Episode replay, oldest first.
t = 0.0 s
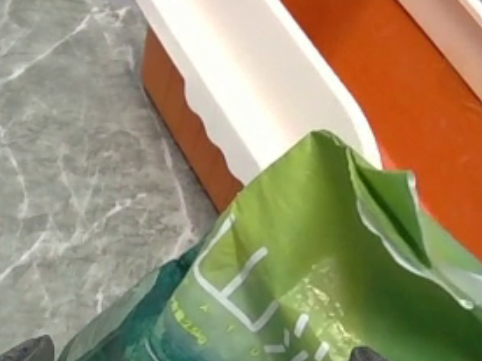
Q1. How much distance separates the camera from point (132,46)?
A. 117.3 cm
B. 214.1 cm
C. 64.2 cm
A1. C. 64.2 cm

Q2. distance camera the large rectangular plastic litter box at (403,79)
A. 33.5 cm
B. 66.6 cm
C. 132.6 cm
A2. B. 66.6 cm

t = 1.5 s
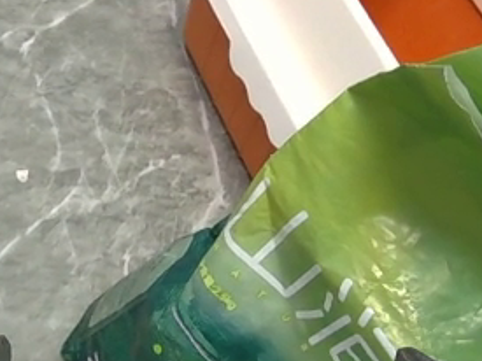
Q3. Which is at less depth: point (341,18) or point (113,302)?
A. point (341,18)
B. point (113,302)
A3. B. point (113,302)

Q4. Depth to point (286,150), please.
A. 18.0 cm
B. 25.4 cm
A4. B. 25.4 cm

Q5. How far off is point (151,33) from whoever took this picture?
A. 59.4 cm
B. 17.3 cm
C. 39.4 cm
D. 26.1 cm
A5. A. 59.4 cm

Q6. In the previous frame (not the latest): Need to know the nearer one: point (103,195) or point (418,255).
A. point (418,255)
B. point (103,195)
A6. A. point (418,255)

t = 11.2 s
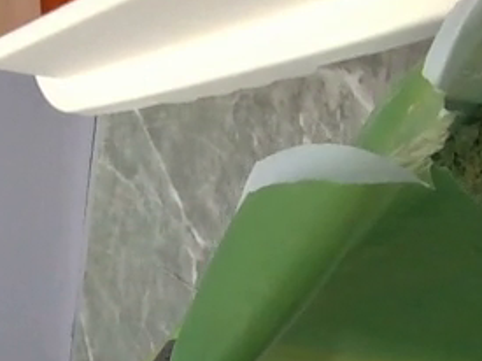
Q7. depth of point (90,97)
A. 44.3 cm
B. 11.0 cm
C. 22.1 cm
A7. A. 44.3 cm

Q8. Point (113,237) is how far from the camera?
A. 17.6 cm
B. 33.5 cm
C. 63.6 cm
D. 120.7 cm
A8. C. 63.6 cm

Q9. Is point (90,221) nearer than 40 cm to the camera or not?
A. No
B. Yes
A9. A. No

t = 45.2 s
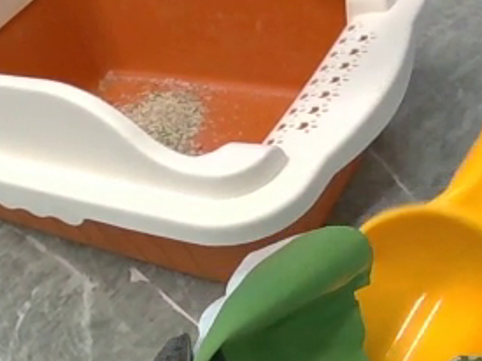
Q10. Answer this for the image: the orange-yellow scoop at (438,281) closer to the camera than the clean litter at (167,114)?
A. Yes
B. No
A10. A. Yes

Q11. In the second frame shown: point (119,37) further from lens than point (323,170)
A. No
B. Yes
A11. B. Yes

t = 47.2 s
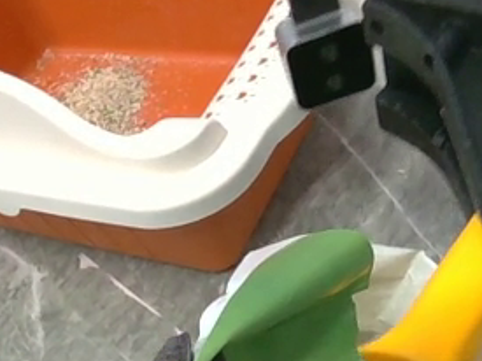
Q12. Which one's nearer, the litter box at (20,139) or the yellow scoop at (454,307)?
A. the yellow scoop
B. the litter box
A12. A. the yellow scoop

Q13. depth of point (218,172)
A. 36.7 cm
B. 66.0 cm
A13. A. 36.7 cm

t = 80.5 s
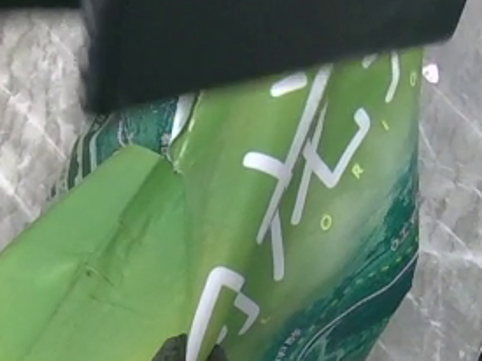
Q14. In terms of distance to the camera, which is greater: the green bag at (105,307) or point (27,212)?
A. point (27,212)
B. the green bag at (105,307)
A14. A. point (27,212)

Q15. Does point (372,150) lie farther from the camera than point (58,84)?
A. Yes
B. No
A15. B. No

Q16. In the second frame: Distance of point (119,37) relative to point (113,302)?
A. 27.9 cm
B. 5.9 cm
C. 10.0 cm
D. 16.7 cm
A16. A. 27.9 cm

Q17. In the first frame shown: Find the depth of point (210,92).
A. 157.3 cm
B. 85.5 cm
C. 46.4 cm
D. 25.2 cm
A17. C. 46.4 cm

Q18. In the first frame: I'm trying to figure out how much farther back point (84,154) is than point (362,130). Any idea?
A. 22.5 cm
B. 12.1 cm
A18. B. 12.1 cm

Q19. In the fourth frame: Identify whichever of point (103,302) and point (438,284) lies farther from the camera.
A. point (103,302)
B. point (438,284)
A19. A. point (103,302)

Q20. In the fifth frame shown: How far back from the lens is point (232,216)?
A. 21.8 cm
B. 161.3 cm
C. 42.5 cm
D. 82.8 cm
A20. C. 42.5 cm

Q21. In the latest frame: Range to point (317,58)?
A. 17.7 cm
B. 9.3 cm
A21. B. 9.3 cm

